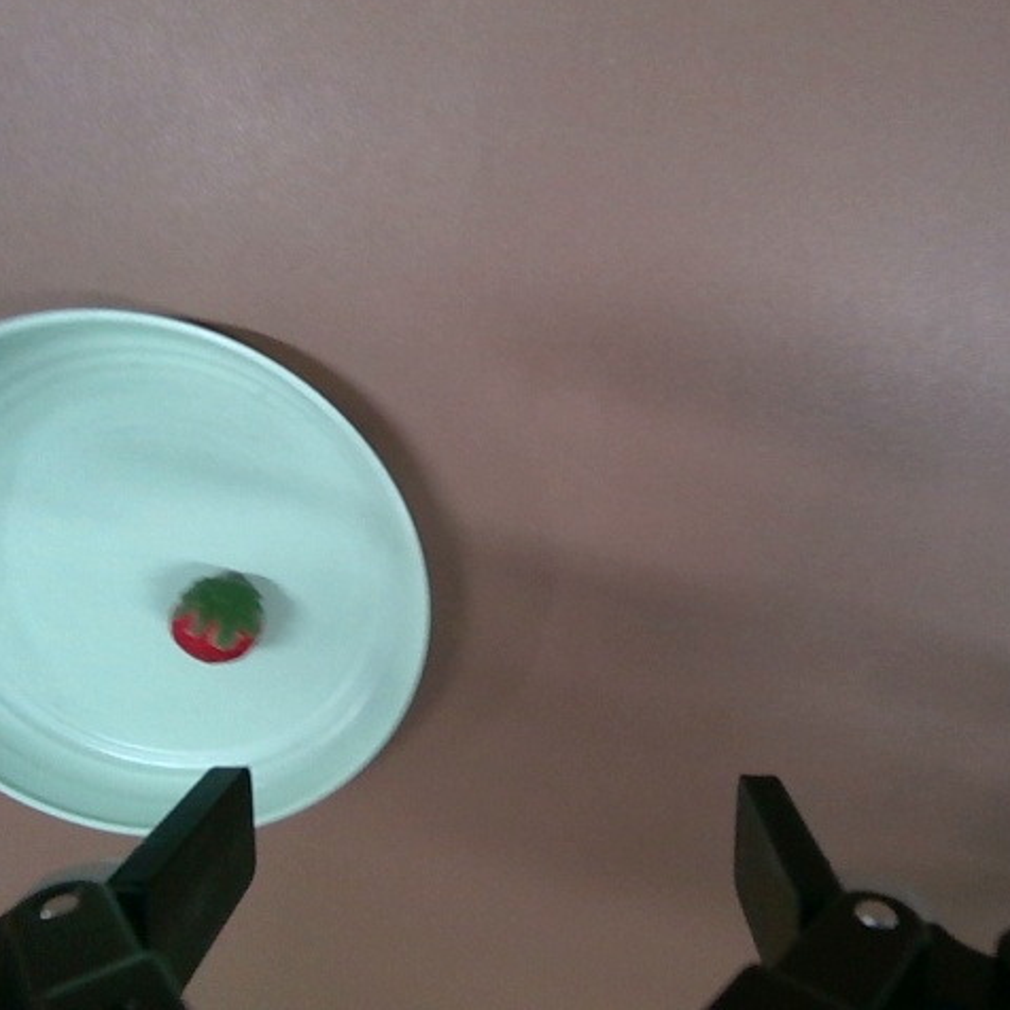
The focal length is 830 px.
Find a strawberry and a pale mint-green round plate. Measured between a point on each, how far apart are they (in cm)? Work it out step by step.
Strawberry: at (217, 616), depth ≈ 28.2 cm
Pale mint-green round plate: at (71, 463), depth ≈ 29.0 cm
Gap across the image ≈ 7.7 cm
Depth gap = 29.0 − 28.2 = 0.8 cm
Distance = √(gap across the image² + depth gap²) = √(7.7² + 0.8²) = 7.7 cm
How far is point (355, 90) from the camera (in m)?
0.259
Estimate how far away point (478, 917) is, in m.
0.370
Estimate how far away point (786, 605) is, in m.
0.327
